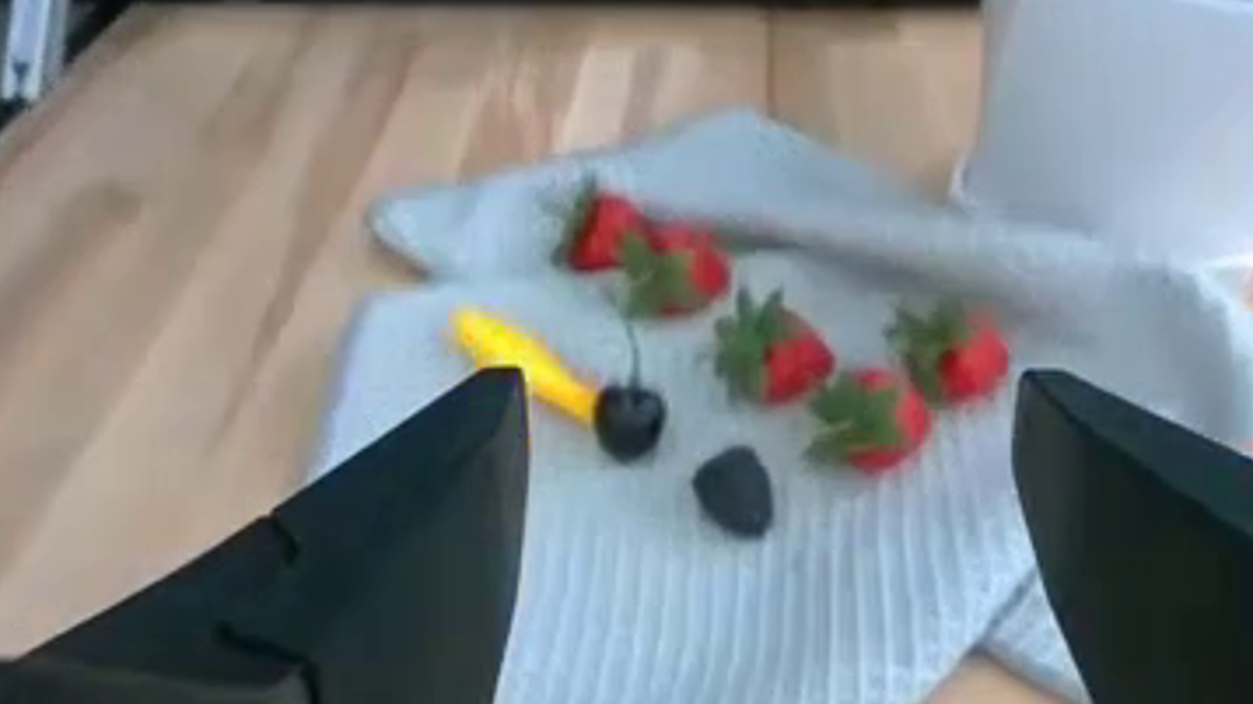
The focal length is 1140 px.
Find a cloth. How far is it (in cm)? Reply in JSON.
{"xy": [705, 642], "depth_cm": 31.5}
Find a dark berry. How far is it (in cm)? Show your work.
Position in the image: (736, 478)
Edges: (715, 456), (762, 534)
Size in pixels = sqrt((762 - 715)^2 + (534 - 456)^2) = 91 px
Actual size: about 2.7 cm
Depth = focal length * actual size / size in pixels = 1140 * 2.7 / 91 = 33.8 cm
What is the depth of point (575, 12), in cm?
65.0
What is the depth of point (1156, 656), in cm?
8.1
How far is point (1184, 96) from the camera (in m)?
0.36
